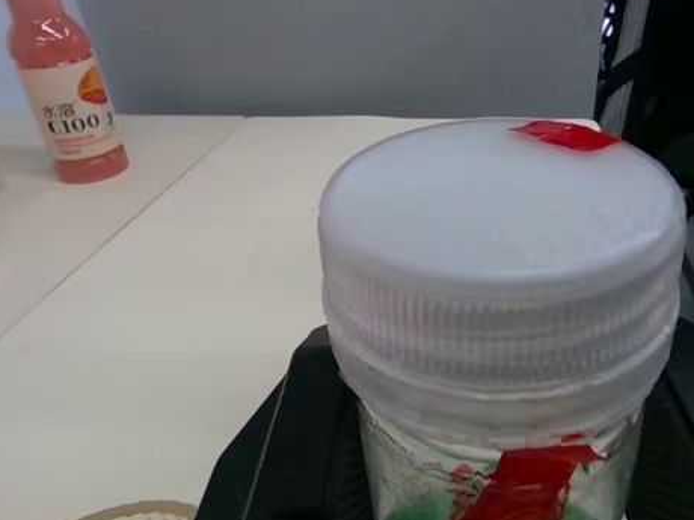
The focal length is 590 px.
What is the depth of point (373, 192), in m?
0.06
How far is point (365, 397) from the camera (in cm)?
6.2
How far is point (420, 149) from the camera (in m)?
0.07
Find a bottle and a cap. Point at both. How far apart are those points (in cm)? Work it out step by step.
Bottle: at (52, 50), depth ≈ 49.1 cm
Cap: at (500, 332), depth ≈ 5.2 cm
Difference across the image ≈ 37.0 cm
Depth difference = 49.1 - 5.2 = 43.9 cm
Distance = √(difference across the image² + depth difference²) = √(37.0² + 43.9²) = 57.4 cm
